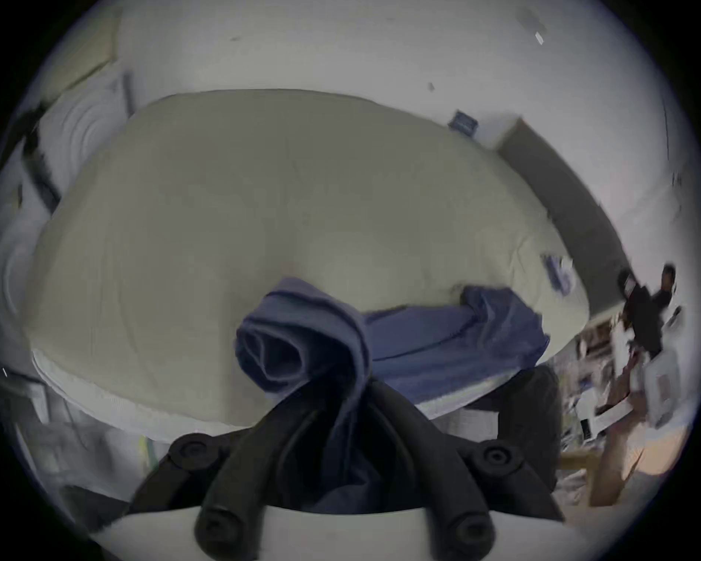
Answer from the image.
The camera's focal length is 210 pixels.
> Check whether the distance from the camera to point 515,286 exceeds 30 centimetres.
yes
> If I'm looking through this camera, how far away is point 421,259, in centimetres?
38 centimetres
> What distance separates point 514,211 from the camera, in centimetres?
61 centimetres
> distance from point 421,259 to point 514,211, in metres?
0.57 metres
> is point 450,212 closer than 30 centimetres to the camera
no
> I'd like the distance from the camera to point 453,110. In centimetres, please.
83 centimetres
